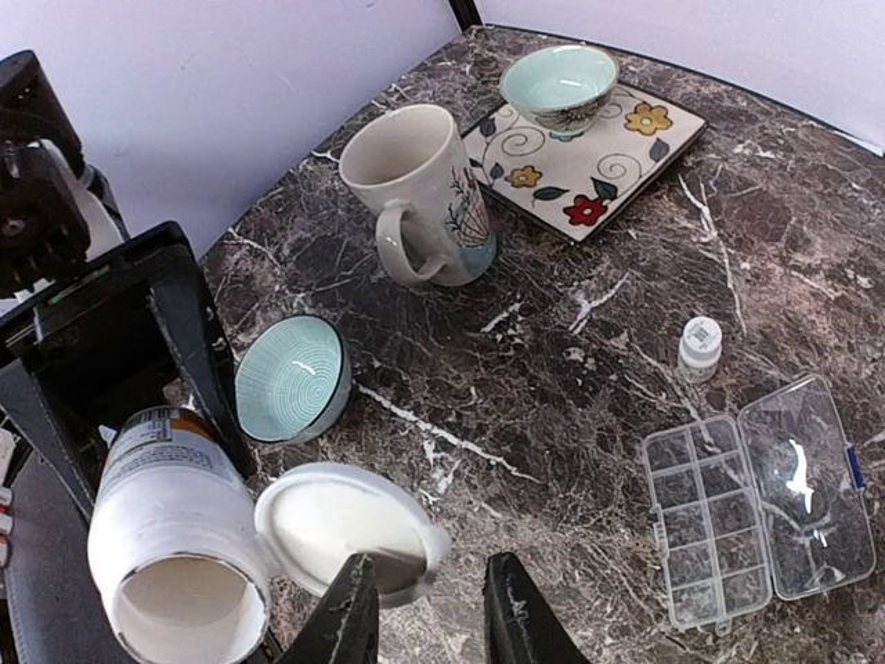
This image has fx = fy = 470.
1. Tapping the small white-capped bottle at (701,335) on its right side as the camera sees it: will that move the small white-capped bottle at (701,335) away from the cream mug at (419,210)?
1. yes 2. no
2. no
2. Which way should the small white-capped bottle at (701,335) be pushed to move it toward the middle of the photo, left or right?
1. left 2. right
1. left
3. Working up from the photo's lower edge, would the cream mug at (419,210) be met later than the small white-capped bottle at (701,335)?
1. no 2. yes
2. yes
